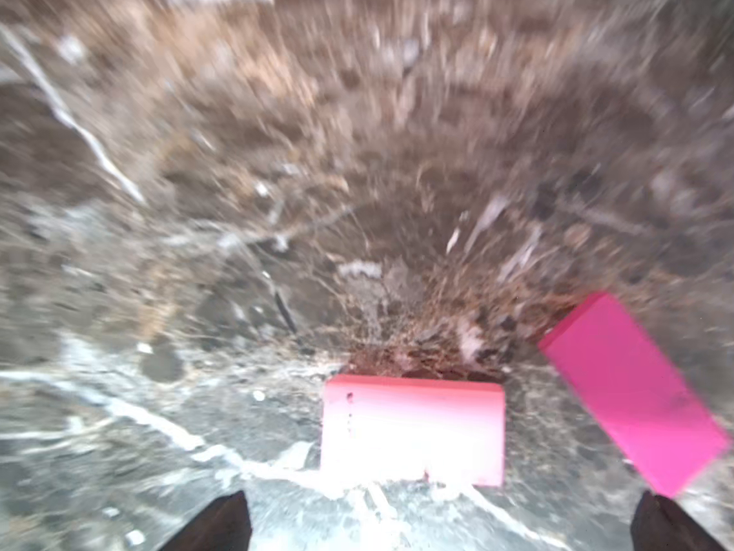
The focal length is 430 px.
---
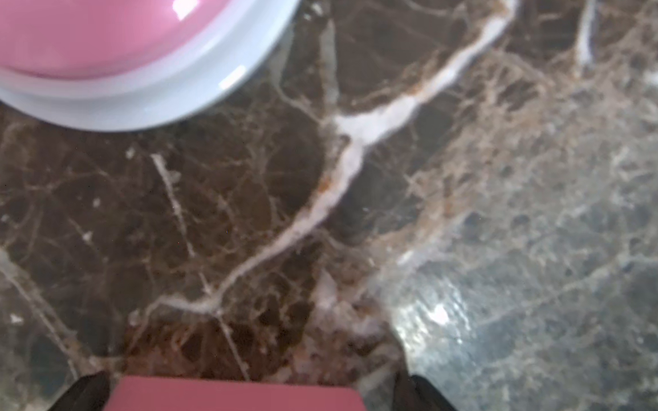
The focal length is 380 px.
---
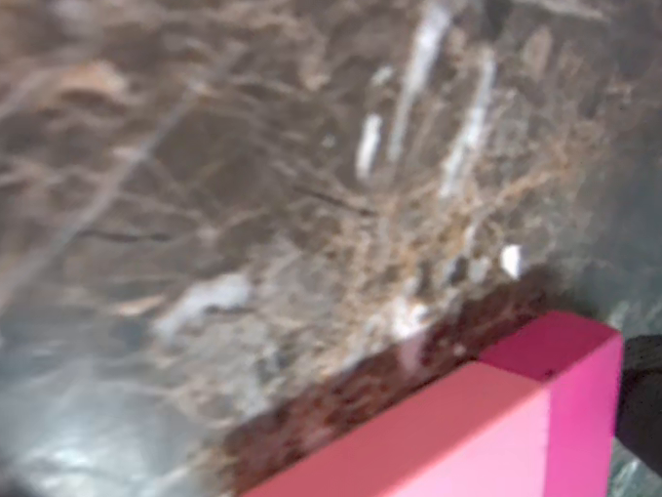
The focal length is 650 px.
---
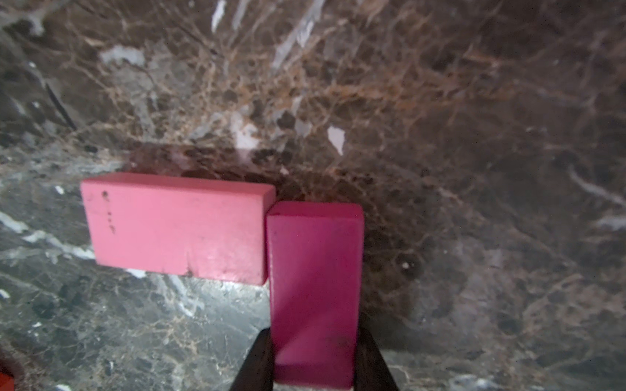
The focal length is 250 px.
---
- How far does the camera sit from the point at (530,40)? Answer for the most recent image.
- 68 mm
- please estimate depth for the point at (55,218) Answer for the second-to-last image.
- 69 mm
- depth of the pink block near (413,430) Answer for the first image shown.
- 143 mm
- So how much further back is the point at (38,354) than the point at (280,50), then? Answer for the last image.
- 47 mm
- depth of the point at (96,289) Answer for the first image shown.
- 183 mm
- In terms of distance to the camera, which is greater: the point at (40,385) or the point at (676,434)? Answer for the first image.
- The point at (40,385)
